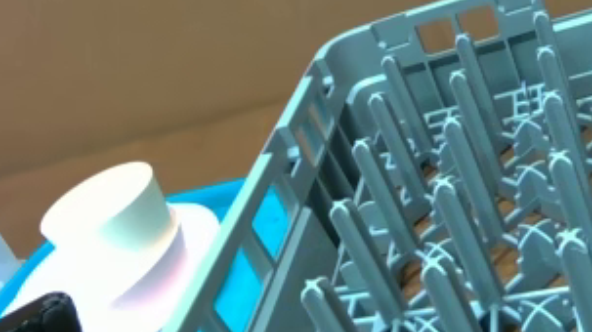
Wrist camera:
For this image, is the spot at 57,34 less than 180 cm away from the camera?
Yes
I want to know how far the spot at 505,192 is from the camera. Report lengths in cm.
Its depth is about 38.0 cm.
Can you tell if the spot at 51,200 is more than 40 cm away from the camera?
Yes
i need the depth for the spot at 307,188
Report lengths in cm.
It's 38.9 cm away.
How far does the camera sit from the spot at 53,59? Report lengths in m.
It's about 0.814 m away.
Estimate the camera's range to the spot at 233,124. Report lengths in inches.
I'd estimate 28.8 in.
